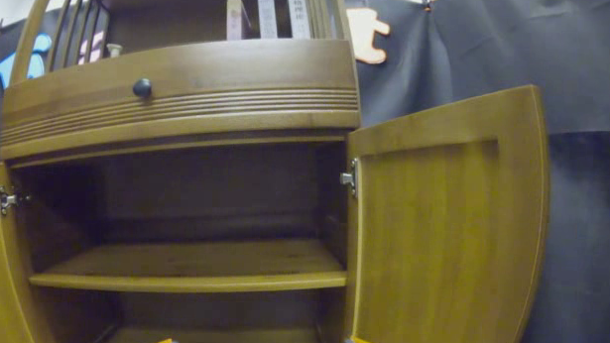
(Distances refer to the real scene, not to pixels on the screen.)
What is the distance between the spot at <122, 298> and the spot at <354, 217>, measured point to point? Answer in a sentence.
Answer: Between the spot at <122, 298> and the spot at <354, 217>, the distance is 695 millimetres.
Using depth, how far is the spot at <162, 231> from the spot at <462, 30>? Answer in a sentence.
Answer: The vector from the spot at <162, 231> to the spot at <462, 30> has a length of 1221 millimetres.
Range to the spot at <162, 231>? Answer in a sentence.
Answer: In this image, the depth of the spot at <162, 231> is roughly 699 millimetres.
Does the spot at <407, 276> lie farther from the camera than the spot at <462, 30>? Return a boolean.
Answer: False
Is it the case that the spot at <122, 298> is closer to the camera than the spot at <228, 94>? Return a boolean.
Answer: False
